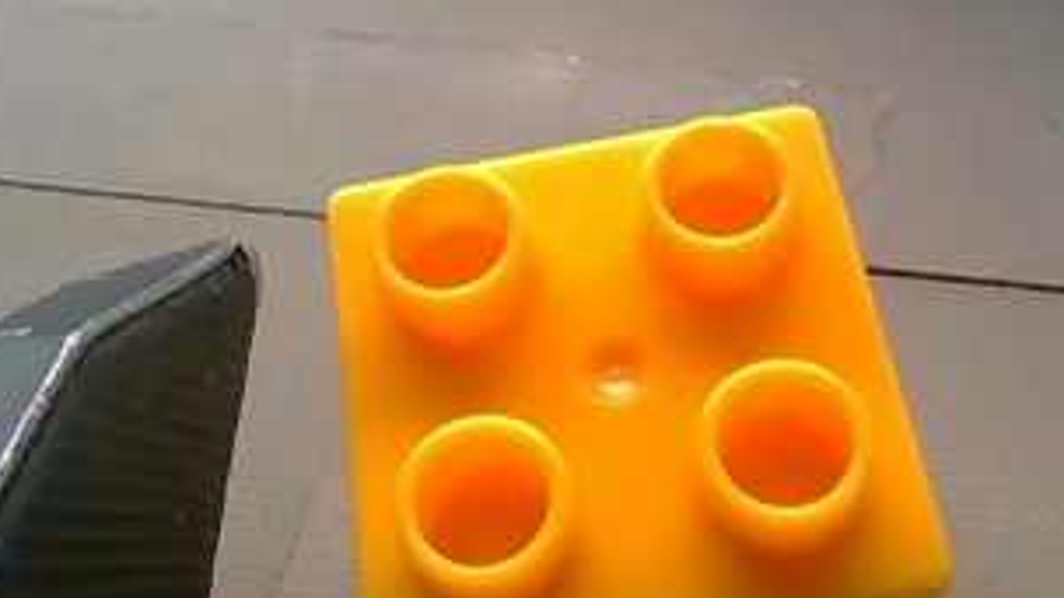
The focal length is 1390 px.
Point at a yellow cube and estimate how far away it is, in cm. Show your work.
Position in the image: (628, 431)
Opposite edges: (354, 502), (904, 395)
Apparent size = √((904 - 354)² + (502 - 395)²) = 560 px
True size ≈ 3.5 cm
Depth = focal length × true size / apparent size = 1390 × 3.5 / 560 = 8.7 cm
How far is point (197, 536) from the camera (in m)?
0.09
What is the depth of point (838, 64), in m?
0.15
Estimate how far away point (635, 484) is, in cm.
8.6
